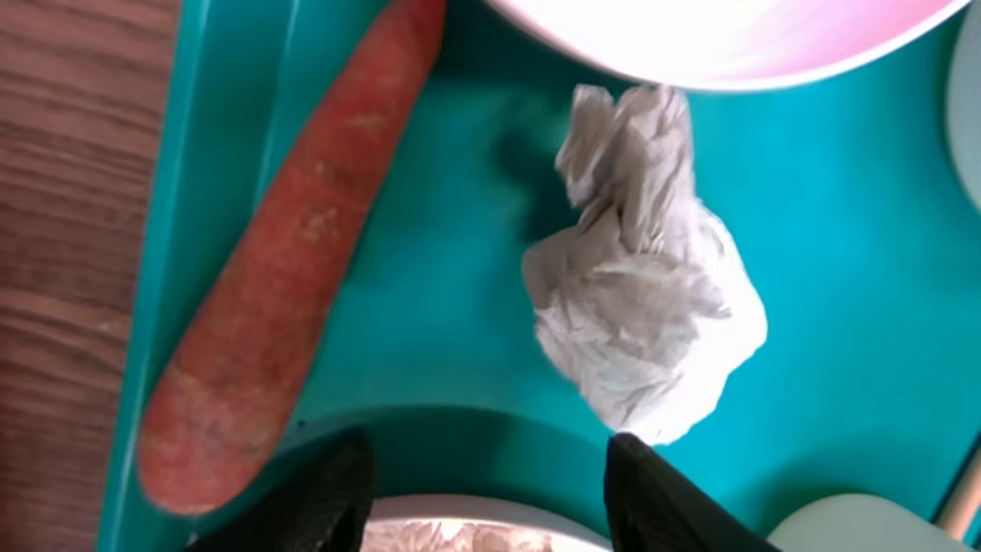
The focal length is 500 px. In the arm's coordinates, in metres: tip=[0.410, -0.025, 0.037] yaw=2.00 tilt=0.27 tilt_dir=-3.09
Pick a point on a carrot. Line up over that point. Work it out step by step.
Carrot: at (223, 400)
Where the gripper would land: (473, 370)
Offset right in the picture: about -0.053 m
Offset up in the picture: about 0.006 m (measured parallel to the ground, though from here the point appears below the landing spot)
Picture right, in the arm's axes = (cos(yaw), sin(yaw)) = (cos(2.00), sin(2.00)) = (-0.416, 0.909)
Picture up, in the arm's axes = (-sin(yaw), cos(yaw)) = (-0.909, -0.416)
Move = offset right * picture right + offset up * picture up = -0.053 * (-0.416, 0.909) + 0.006 * (-0.909, -0.416) = (0.017, -0.051) m
New position = tip + move = (0.410, -0.025) + (0.017, -0.051) = (0.427, -0.076) m
Length of the move = sqrt(0.017^2 + (-0.051)^2) = 0.054 m
Lined up to begin with (within 0.02 m)? 0.054 >= 0.02, so no
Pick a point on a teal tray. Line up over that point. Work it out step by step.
Teal tray: at (849, 413)
Where the gripper would land: (473, 370)
Offset right in the picture: about 0.113 m
Offset up in the picture: about -0.018 m
Picture right, in the arm's axes = (cos(yaw), sin(yaw)) = (cos(2.00), sin(2.00)) = (-0.416, 0.909)
Picture up, in the arm's axes = (-sin(yaw), cos(yaw)) = (-0.909, -0.416)
Move = offset right * picture right + offset up * picture up = 0.113 * (-0.416, 0.909) + (-0.018) * (-0.909, -0.416) = (-0.031, 0.110) m
New position = tip + move = (0.410, -0.025) + (-0.031, 0.110) = (0.379, 0.085) m
Length of the move = sqrt((-0.031)^2 + 0.110^2) = 0.114 m
Lined up to begin with (within 0.02 m)? 0.114 >= 0.02, so no
